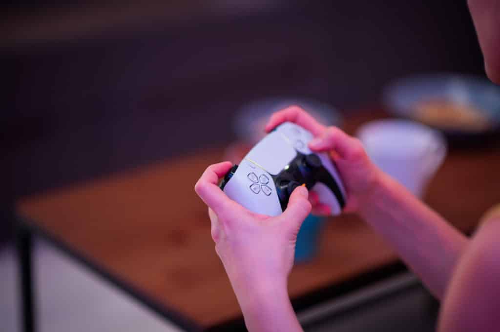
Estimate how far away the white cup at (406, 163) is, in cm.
171.9
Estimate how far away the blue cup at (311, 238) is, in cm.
155.6
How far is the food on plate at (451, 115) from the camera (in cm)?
221.6
